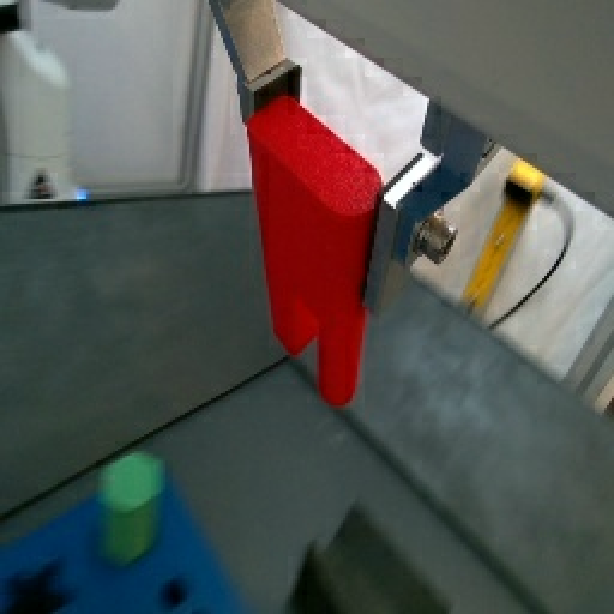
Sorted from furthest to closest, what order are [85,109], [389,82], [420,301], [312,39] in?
[85,109] → [312,39] → [389,82] → [420,301]

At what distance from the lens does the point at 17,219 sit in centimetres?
36.6

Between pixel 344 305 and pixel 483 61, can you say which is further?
pixel 344 305

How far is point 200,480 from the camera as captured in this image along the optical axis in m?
0.421

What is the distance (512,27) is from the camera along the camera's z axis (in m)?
0.059

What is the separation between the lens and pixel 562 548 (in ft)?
1.447

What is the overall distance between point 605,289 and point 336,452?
419mm

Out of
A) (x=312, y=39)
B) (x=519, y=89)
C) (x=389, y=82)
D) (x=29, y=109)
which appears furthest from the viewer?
(x=312, y=39)

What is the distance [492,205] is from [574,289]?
149 mm

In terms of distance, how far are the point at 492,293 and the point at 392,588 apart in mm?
408

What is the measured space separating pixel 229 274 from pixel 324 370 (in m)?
0.402

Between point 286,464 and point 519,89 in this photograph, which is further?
point 286,464

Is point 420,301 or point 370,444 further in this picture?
point 420,301

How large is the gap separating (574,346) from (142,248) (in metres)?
0.624

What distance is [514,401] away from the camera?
50.7cm

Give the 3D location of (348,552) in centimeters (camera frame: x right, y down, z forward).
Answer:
(5.3, 19.7, 40.3)

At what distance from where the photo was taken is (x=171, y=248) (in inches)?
19.08

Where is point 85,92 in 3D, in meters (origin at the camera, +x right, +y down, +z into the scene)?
(-0.467, -0.355, 0.809)

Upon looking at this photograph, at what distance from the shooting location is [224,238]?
549mm

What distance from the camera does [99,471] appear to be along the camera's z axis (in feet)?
1.290

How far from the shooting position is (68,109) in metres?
0.522

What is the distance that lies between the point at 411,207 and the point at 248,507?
37.9 cm

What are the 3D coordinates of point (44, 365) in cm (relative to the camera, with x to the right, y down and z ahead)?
(-25.2, 4.2, 36.7)
